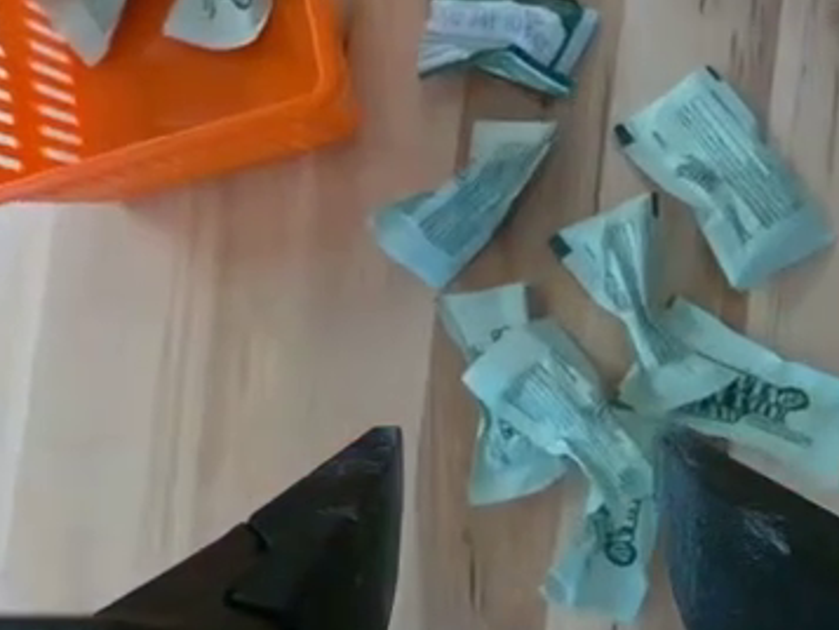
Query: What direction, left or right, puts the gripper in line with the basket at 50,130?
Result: Left.
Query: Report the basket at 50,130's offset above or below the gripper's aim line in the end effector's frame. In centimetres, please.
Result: Up: 3.7 centimetres.
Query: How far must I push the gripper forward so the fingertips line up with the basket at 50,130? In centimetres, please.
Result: 14.1 centimetres.
